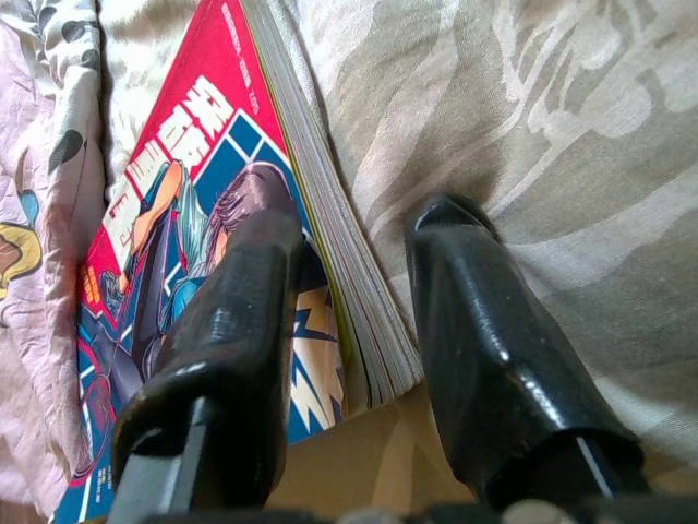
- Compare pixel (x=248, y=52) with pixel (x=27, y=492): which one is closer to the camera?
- It looks like pixel (x=248, y=52) is nearer.
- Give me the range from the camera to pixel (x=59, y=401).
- I'd say 220 millimeters.
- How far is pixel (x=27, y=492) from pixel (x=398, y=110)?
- Just about 360 millimeters.
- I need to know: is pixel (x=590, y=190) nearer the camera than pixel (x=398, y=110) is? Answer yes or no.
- yes
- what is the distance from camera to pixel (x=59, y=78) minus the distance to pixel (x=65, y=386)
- 89 millimeters farther.
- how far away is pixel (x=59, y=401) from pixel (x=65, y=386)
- Looks like 8 millimeters.
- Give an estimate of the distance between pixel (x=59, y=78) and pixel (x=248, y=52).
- Straight line: 257 millimeters.
